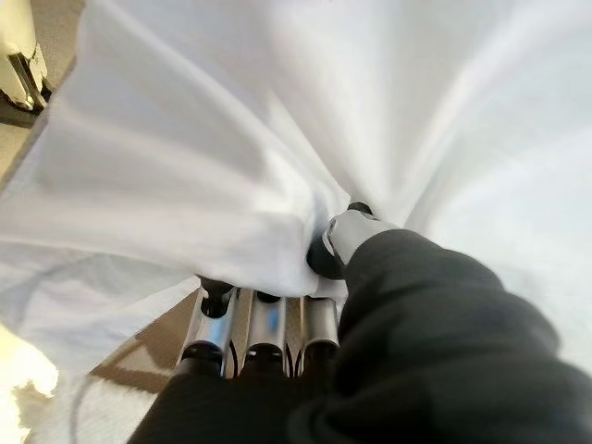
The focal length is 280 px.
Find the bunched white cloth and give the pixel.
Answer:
(231, 186)

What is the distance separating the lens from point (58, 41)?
1.430 feet
